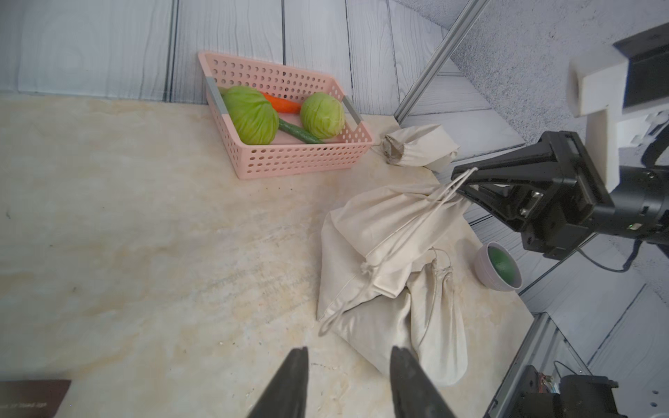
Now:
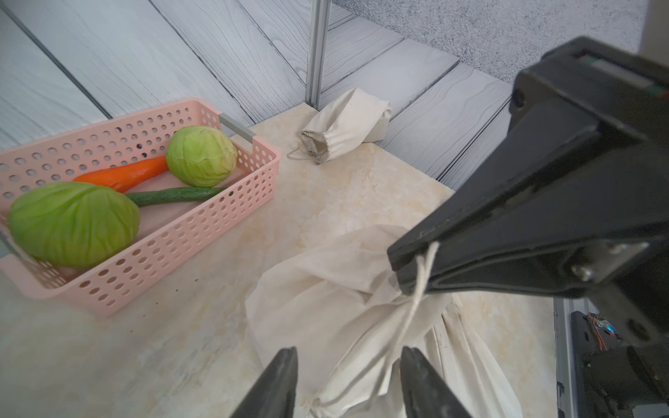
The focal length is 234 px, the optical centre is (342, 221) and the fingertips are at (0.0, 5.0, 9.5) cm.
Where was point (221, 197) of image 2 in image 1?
[325, 147]
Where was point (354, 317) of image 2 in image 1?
[417, 209]
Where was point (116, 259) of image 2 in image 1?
[263, 147]
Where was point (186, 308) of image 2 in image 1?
[281, 201]
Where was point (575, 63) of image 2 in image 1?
[563, 138]
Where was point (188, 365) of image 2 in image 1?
[275, 232]
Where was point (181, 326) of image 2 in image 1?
[276, 209]
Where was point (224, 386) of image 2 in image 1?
[290, 255]
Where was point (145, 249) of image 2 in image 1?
[275, 152]
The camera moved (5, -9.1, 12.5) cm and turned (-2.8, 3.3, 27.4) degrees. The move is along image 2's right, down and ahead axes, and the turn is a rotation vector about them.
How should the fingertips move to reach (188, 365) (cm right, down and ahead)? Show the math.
Match in image 1: (275, 232)
Lens distortion: small, but non-square pixels can throw off triangulation
Depth by eye: about 24.9 cm
Right of the camera: about -16.5 cm
Down from the camera: about 14.4 cm
From the fingertips = (right, down, depth) - fingertips = (-16.5, 14.4, 24.9) - (0.0, 5.0, 9.5) = (-16.5, 9.4, 15.4) cm
Between the fingers? no
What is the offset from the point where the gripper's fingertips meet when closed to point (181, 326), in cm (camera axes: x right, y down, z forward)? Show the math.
Match in image 1: (276, 209)
Lens distortion: small, but non-square pixels can throw off triangulation
Depth by eye: about 26.7 cm
Right of the camera: about -18.5 cm
Down from the camera: about 11.3 cm
From the fingertips = (right, down, depth) - fingertips = (-18.5, 11.3, 26.7) - (0.0, 5.0, 9.5) = (-18.5, 6.3, 17.2) cm
Between the fingers? no
